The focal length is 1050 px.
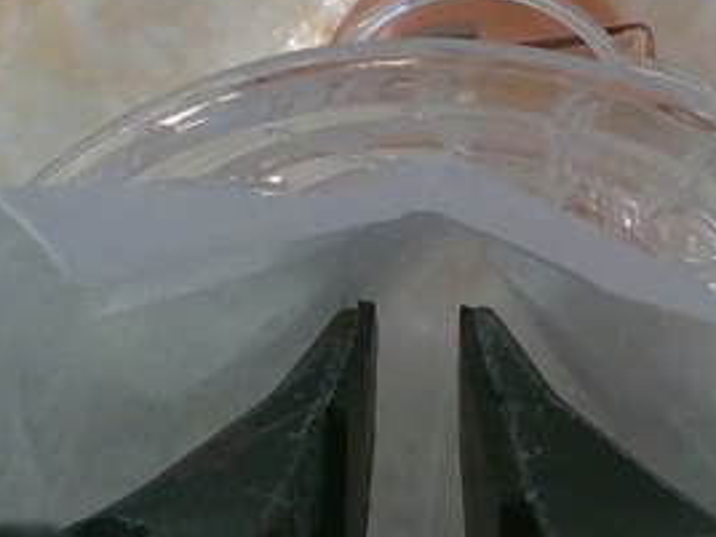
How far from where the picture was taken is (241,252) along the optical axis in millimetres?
132

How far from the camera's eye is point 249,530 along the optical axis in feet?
0.245

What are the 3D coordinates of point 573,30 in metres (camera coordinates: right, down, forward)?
(0.058, -0.064, 0.275)

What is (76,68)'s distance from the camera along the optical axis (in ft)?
0.995

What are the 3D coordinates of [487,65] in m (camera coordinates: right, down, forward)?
(0.017, -0.027, 0.138)

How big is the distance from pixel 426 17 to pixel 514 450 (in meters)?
0.203

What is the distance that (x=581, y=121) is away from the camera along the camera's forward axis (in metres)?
0.140

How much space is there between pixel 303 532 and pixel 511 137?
0.257 ft

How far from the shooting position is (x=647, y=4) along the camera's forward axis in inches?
10.86

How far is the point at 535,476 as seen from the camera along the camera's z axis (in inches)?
3.42

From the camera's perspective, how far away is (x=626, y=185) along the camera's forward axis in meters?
0.144

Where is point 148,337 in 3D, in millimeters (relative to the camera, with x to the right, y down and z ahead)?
(-26, 8, 132)

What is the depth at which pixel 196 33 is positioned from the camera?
0.295 m

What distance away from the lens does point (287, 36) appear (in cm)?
29.2

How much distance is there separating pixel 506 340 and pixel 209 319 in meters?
0.037

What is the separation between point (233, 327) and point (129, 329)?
0.013m
